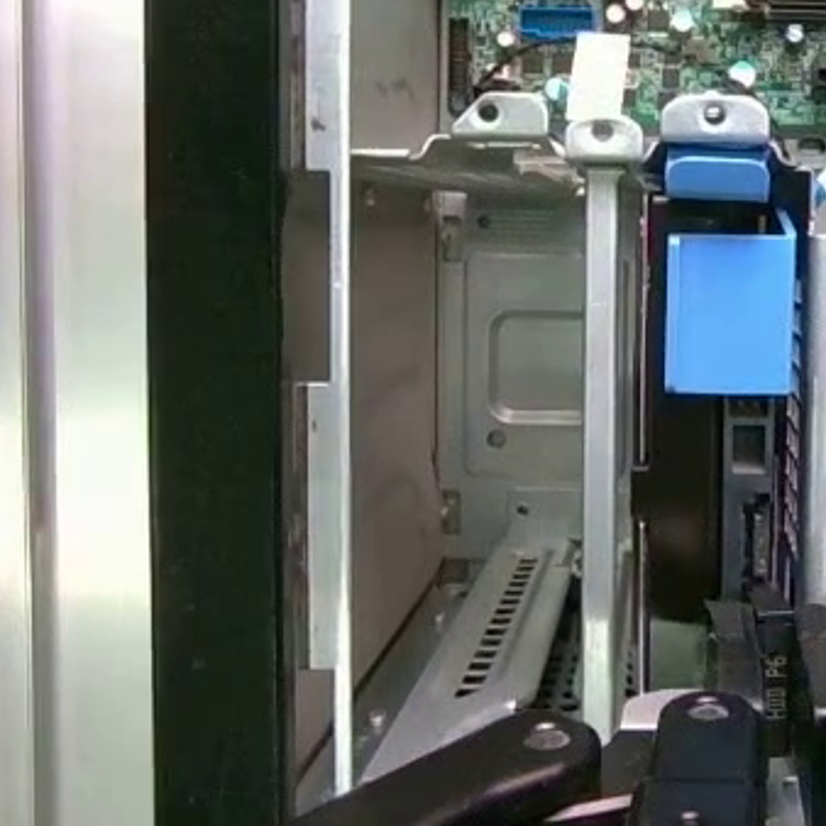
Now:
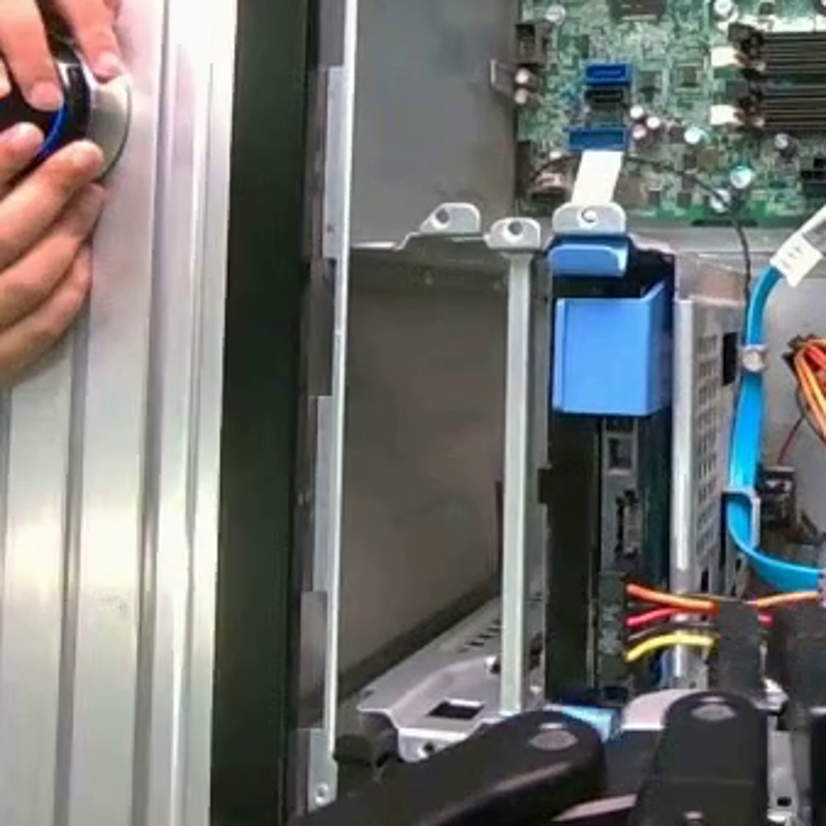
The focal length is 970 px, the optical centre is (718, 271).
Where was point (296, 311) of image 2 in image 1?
[274, 255]
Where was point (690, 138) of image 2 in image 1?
[679, 24]
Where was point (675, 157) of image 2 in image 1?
[655, 48]
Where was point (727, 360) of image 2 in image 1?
hidden
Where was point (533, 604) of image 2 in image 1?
[628, 643]
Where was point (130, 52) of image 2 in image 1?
out of view
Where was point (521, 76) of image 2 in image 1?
out of view
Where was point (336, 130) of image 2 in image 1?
out of view
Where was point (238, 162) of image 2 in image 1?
[160, 14]
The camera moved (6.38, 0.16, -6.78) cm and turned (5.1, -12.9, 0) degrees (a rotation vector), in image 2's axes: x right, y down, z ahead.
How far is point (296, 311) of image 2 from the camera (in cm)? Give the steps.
Match in image 1: (274, 255)
Lens distortion: small
Without the rotation = (274, 255) rotated by (-5.1, 12.9, 0) degrees = (517, 340)
Parallax in x = 517 - 296 = 221 px
Pixels from centre = 517 - 718 = -201 px
Depth = (focal length * move right - pixels from centre * move ahead) / parallax = (970 * 6.38 - (-201) * (-6.78)) / 221 = (6188.6 - 1362.78) / 221 = 4825.82 / 221 = 21.8 cm
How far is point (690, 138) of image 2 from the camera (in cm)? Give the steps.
Match in image 1: (679, 24)
Lens distortion: small
Without the rotation = (679, 24) rotated by (-5.1, 12.9, 0) degrees = (898, 111)
Parallax in x = 898 - 690 = 208 px
Pixels from centre = 898 - 718 = 180 px
Depth = (focal length * move right - pixels from centre * move ahead) / parallax = (970 * 6.38 - 180 * (-6.78)) / 208 = (6188.6 - (-1220.4)) / 208 = 7409 / 208 = 35.6 cm
